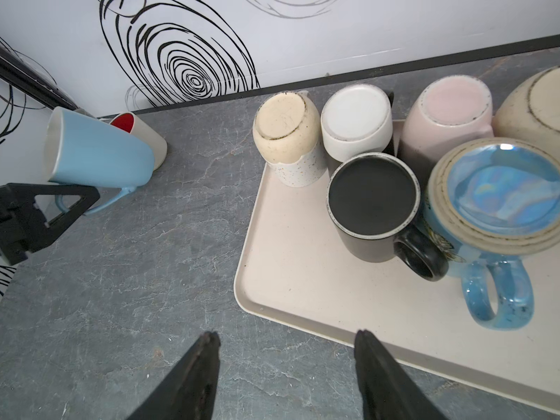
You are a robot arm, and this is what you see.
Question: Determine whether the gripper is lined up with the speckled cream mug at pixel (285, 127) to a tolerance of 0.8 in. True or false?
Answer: false

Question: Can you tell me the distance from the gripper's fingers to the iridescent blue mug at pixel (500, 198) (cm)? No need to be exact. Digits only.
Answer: 17

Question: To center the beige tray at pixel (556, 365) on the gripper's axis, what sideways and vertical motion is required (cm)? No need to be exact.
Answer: right 23, down 11

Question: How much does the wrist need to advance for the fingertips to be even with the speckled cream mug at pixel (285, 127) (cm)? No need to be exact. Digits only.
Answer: 22

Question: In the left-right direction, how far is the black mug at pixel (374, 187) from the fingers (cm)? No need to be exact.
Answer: right 8

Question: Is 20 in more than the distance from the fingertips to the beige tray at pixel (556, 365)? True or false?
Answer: true

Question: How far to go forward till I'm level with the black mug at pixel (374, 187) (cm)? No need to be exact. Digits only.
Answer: 13

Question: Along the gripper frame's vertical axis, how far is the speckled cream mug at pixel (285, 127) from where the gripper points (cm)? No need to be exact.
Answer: up 4

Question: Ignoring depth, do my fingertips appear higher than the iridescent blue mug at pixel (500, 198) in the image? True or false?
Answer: false

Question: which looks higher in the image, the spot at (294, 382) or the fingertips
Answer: the fingertips

